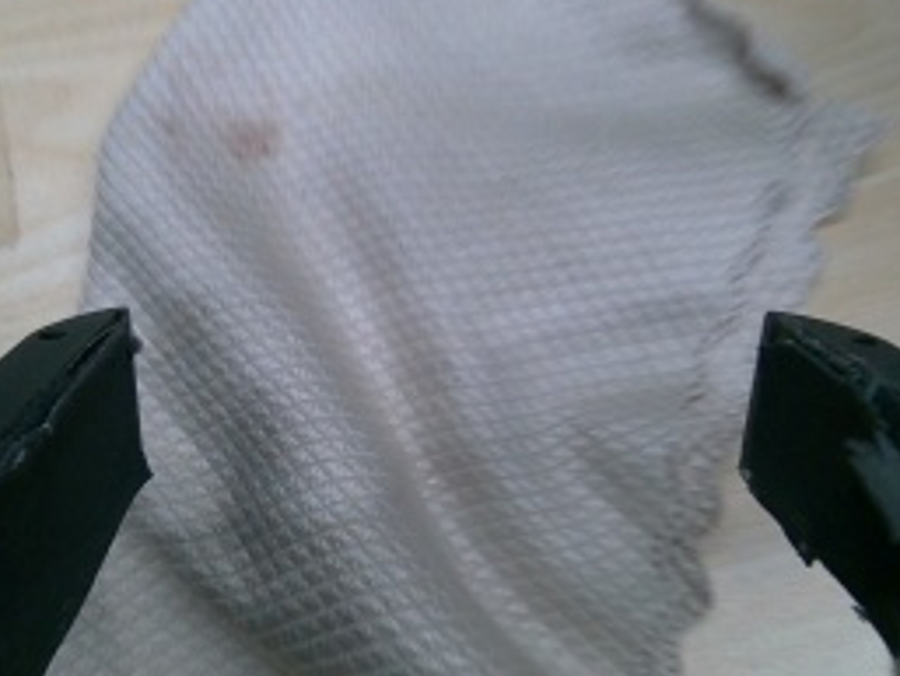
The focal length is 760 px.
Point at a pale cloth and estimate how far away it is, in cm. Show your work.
Pixel: (421, 327)
Edge pixels: (89, 271), (718, 488)
Apparent span = √((718 - 89)² + (488 - 271)²) = 665 px
Actual span ≈ 11.5 cm
Distance = focal length × actual span / apparent span = 760 × 11.5 / 665 = 13.1 cm
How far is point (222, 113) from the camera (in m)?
0.146
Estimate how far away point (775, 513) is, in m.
0.090
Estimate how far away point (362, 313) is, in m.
0.135
